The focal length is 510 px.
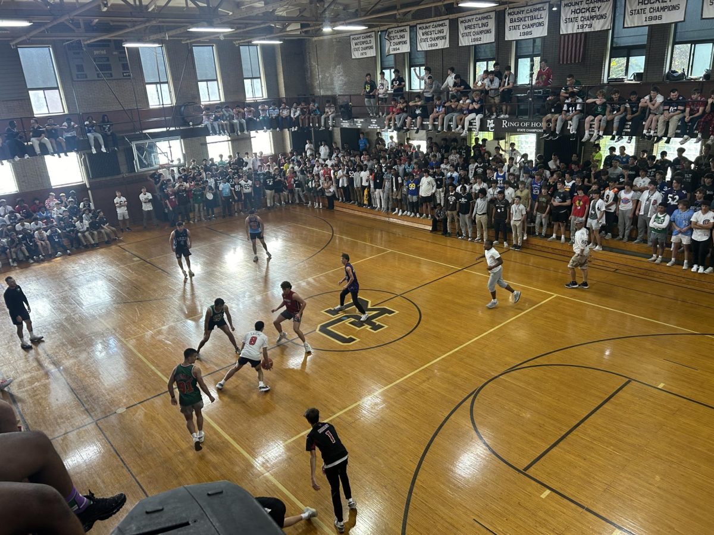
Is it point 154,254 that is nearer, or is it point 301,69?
point 154,254

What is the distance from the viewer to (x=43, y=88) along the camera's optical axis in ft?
71.9

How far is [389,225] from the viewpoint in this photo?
20.1m

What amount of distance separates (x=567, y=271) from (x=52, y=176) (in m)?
21.6

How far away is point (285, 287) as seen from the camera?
10.1 meters

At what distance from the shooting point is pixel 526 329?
36.0 ft

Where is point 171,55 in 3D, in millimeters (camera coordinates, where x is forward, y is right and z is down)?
(25109, -9138, -10458)

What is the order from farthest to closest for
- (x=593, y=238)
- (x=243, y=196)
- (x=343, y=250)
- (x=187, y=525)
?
(x=243, y=196) → (x=343, y=250) → (x=593, y=238) → (x=187, y=525)

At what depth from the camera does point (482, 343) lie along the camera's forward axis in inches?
413

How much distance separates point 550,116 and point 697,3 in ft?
18.3

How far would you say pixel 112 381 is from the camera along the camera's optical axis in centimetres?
1002

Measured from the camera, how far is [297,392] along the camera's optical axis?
920 cm

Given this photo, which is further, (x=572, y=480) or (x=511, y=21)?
(x=511, y=21)

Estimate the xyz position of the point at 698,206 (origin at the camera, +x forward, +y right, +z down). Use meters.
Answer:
(12.44, 8.35, -1.49)

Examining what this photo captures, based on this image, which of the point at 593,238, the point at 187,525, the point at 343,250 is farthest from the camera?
the point at 343,250

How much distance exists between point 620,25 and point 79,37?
66.3 feet

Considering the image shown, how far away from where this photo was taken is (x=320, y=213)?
22.8 metres

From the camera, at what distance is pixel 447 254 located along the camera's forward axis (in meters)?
16.1

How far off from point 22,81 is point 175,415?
19.4 m

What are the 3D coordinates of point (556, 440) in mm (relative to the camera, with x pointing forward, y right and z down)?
(7527, 2942, 2563)

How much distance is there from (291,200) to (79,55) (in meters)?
11.1

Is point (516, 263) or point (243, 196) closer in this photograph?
point (516, 263)

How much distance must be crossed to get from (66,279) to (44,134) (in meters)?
7.15
